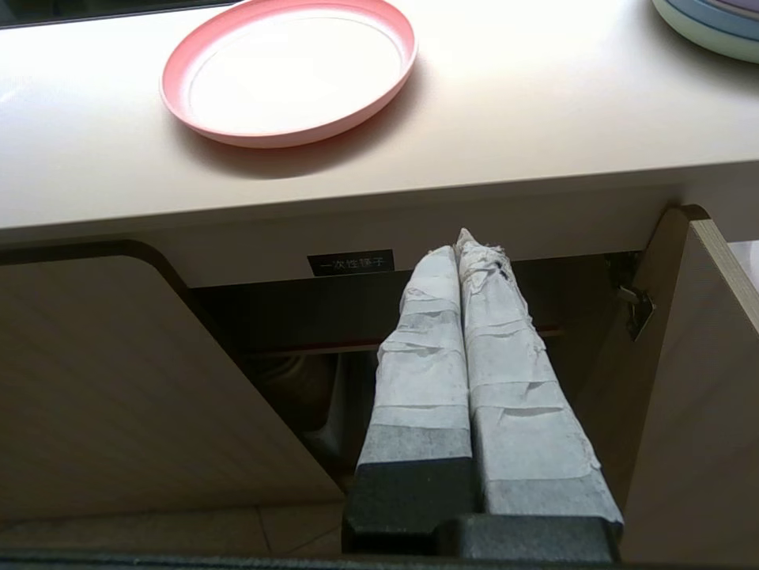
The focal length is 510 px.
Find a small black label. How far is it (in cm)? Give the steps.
Position in the image: (349, 262)
Edge pixels: (310, 266), (393, 260)
Size in the image = sqrt((393 - 310)^2 + (266 - 260)^2) = 83 px
Physical size: about 6.6 cm
Depth = focal length * physical size / size in the image = 510 * 6.6 / 83 = 40.6 cm
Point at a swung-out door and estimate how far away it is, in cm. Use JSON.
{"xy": [708, 395], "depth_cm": 36.7}
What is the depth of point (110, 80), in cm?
41.5
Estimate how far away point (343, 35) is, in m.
0.426
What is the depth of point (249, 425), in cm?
67.5
